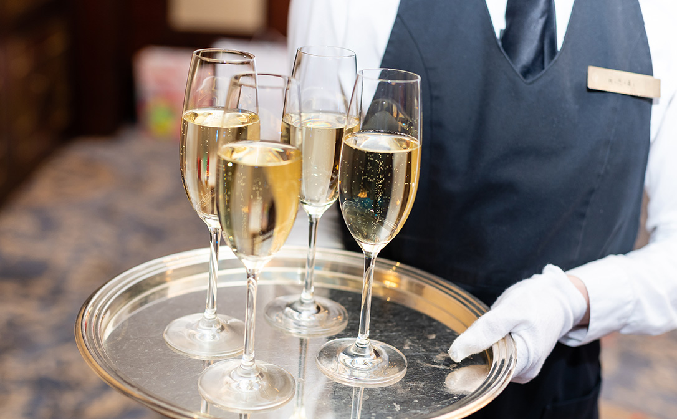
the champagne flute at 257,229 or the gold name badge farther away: gold name badge
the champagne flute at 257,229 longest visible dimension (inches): 9
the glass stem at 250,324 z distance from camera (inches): 32
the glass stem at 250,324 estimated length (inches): 3
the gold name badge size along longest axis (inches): 3
